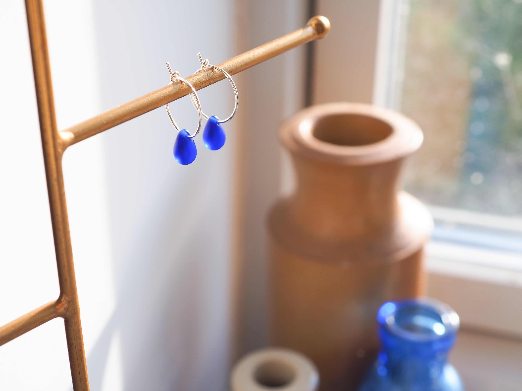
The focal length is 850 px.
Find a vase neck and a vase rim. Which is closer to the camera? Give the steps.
Vase neck: at (346, 198), depth ~ 39.2 cm
Vase rim: at (349, 115), depth ~ 43.2 cm
Depths: 39.2 < 43.2
Closer: vase neck
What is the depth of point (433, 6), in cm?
49.7
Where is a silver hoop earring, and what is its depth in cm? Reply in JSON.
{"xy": [183, 134], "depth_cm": 22.3}
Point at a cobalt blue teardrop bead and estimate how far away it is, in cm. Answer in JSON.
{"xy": [184, 148], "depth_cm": 22.3}
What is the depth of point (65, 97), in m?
0.281
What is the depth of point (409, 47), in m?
0.517
